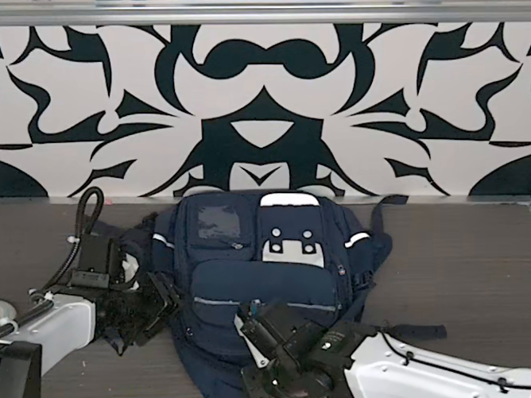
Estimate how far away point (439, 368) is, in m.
0.564
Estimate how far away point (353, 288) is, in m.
1.041
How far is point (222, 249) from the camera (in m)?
1.095
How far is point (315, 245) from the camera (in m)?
1.109
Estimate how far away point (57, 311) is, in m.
0.657
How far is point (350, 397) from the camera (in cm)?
63.6
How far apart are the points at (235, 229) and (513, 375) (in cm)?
66.7
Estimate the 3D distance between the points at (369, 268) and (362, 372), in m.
0.488
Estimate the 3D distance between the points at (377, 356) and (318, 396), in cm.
8.3
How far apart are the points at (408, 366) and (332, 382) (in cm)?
9.2
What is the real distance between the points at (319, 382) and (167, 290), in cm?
33.5
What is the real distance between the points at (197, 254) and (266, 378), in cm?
35.9
